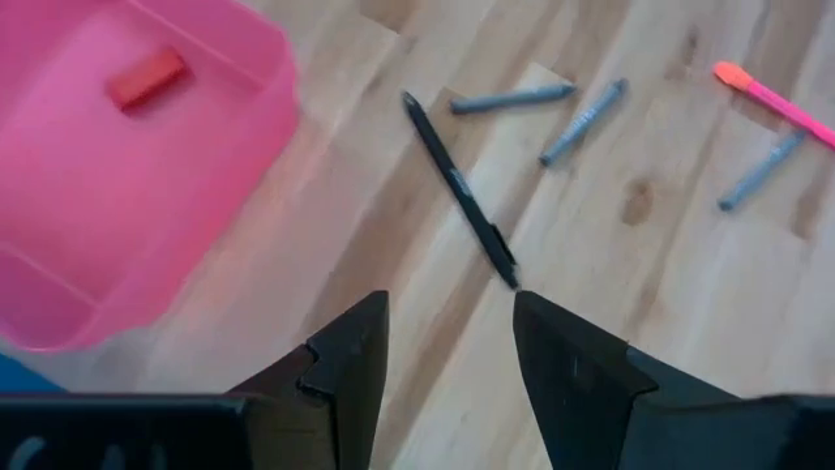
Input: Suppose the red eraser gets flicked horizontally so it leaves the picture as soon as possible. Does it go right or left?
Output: left
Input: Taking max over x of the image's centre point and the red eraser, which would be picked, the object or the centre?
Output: the centre
